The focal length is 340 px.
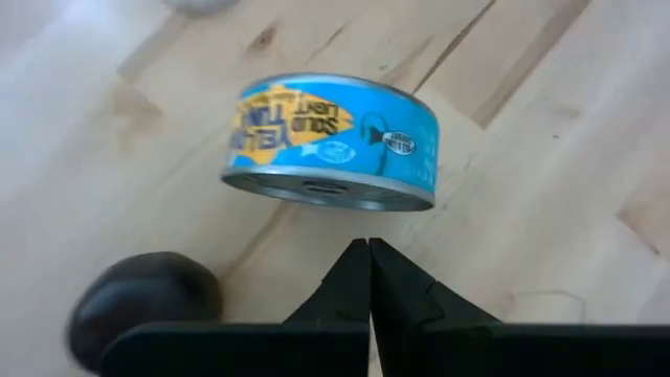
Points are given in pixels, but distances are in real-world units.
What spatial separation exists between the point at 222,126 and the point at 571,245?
204 mm

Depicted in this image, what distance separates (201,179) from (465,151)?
0.146 meters

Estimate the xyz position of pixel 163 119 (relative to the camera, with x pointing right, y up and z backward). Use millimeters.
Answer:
(-94, 39, -182)

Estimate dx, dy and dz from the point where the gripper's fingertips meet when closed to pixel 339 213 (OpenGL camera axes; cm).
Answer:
(-0.9, 0.7, -7.3)

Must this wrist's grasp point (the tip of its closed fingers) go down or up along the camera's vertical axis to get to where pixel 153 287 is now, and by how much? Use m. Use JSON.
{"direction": "down", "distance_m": 0.019}

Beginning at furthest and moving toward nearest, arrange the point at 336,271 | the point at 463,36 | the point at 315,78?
1. the point at 463,36
2. the point at 315,78
3. the point at 336,271

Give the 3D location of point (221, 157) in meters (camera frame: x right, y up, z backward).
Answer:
(-0.063, 0.018, -0.182)

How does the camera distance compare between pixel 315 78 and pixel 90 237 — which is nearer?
pixel 315 78

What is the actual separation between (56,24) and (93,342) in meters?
0.172

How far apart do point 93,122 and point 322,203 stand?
0.131m

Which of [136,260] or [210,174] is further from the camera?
[210,174]

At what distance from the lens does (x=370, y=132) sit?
101 mm

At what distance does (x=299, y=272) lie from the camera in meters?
0.178

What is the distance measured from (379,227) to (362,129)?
0.091 m

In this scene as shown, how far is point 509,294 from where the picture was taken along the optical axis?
0.602ft

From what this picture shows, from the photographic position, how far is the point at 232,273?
17.6 cm

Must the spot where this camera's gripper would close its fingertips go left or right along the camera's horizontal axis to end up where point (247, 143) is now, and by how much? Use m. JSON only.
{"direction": "left", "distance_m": 0.039}

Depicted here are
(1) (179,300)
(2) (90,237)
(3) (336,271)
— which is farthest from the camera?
(2) (90,237)

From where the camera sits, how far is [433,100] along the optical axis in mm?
192

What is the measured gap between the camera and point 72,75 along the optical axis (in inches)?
7.15

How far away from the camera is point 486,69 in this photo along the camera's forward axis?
0.196 meters

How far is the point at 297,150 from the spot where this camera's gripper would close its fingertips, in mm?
39

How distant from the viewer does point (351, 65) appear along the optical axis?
19.1 cm

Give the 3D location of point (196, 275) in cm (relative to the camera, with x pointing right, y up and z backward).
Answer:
(-6.2, -3.7, -14.9)

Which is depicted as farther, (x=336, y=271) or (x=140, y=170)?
(x=140, y=170)

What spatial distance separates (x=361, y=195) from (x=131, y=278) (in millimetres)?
97

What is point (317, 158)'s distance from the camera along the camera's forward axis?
0.323 ft
